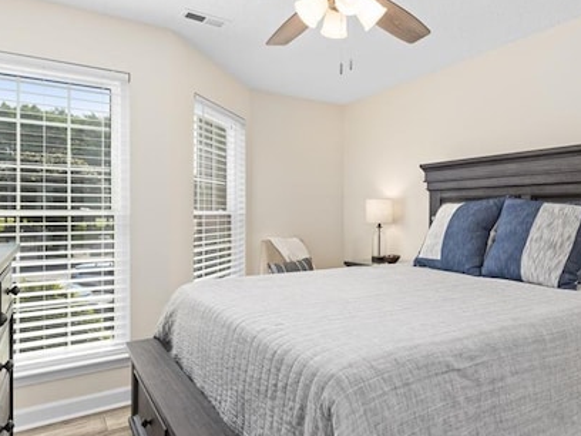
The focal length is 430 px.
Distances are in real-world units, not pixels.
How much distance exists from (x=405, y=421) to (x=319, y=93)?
387cm

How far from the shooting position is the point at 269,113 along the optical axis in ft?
14.8

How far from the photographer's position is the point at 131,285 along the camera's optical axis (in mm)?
3005

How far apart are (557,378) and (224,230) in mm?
3149

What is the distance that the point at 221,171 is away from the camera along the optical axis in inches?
160

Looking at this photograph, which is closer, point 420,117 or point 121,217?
point 121,217

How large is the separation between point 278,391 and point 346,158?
3.92 m

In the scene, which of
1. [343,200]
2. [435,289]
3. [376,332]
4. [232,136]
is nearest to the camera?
[376,332]

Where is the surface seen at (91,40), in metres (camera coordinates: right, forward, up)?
(-1.25, 2.83, 1.13)

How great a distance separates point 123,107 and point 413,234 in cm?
263

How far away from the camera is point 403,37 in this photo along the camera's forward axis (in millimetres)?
2216

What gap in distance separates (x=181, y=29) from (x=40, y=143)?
1.19 metres

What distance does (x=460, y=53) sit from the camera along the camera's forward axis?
3223 mm

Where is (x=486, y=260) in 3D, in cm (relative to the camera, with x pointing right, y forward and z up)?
(116, 242, -25)

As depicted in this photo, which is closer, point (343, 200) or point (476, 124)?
point (476, 124)

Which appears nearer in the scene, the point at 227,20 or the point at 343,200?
the point at 227,20

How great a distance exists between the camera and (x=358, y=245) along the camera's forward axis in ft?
15.5

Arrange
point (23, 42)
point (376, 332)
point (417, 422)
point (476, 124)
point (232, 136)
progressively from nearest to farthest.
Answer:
point (417, 422)
point (376, 332)
point (23, 42)
point (476, 124)
point (232, 136)

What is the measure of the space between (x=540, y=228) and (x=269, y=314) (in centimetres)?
157

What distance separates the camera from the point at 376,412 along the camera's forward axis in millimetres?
1029

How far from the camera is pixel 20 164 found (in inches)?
106

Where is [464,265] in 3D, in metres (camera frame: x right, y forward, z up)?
(1.08, 2.53, -0.29)

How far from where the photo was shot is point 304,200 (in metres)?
4.69
